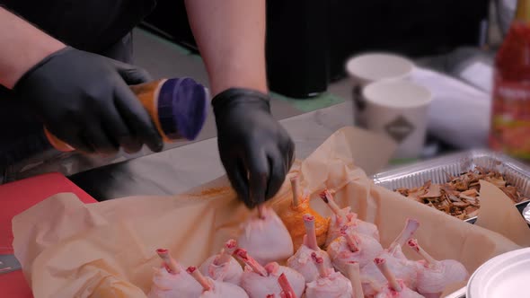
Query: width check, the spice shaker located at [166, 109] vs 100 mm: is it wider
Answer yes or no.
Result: no
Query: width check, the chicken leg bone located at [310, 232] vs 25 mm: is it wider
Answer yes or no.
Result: no
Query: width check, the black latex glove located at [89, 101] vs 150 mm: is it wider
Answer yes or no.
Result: no
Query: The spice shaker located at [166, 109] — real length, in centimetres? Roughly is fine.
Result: Around 18 cm long.
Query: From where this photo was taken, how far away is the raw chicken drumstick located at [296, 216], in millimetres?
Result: Estimated at 1275 mm.
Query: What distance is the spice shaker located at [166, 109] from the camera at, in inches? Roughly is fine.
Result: 40 in or so.
